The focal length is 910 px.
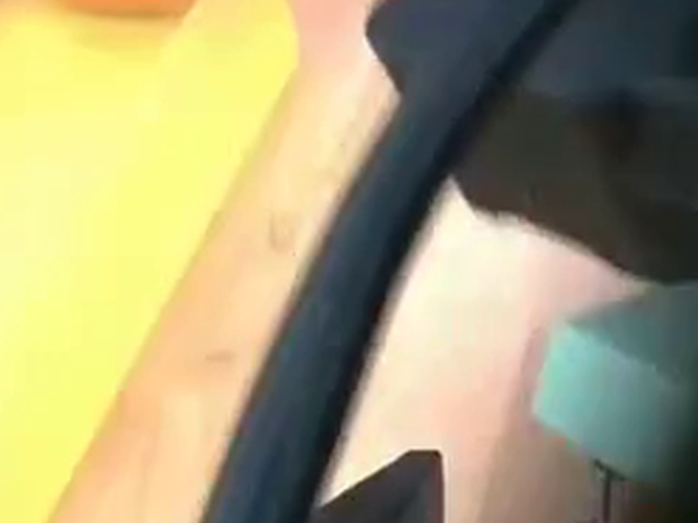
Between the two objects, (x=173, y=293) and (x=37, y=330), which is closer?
(x=37, y=330)

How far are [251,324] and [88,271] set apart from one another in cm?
5.5

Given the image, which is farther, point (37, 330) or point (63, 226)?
point (63, 226)

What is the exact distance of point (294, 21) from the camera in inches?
16.18

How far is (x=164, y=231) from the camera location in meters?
0.33

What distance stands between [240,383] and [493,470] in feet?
0.30

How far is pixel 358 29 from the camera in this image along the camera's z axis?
0.40 meters

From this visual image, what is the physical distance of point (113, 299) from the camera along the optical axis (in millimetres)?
310

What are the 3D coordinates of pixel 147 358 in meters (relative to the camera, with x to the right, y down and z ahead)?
(-0.064, 0.033, 0.326)

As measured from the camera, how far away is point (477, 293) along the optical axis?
0.997ft

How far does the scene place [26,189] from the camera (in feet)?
1.28

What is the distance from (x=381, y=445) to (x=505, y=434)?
0.04 metres

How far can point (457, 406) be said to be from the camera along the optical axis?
28.2cm

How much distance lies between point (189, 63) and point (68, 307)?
8.9 cm

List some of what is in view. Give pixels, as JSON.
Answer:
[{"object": "stapler", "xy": [623, 381]}]

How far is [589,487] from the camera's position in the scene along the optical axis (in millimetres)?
254

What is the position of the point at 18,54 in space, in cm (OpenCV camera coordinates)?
(-13.6, -8.7, 44.1)

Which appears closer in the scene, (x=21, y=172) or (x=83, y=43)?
(x=21, y=172)
